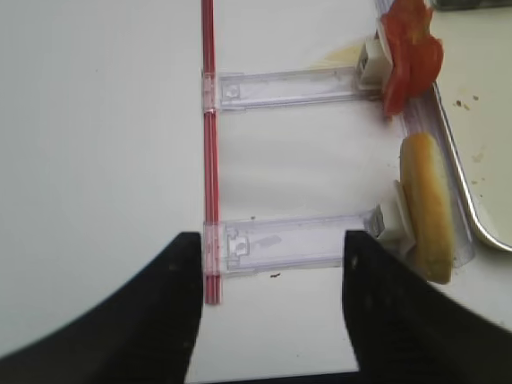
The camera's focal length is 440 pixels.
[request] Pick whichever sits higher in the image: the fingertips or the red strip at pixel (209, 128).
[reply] The red strip at pixel (209, 128)
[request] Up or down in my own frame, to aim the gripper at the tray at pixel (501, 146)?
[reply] Down
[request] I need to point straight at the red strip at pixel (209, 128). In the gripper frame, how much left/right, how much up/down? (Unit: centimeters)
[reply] Left: 5.0cm and down: 3.8cm
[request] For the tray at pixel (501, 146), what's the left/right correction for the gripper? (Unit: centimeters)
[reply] Right: 18.6cm
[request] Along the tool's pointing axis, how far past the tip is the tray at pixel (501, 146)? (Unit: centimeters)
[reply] 22.8cm
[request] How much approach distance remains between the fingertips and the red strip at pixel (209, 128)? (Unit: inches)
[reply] 9.8in
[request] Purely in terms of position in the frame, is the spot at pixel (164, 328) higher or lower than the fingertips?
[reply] Lower
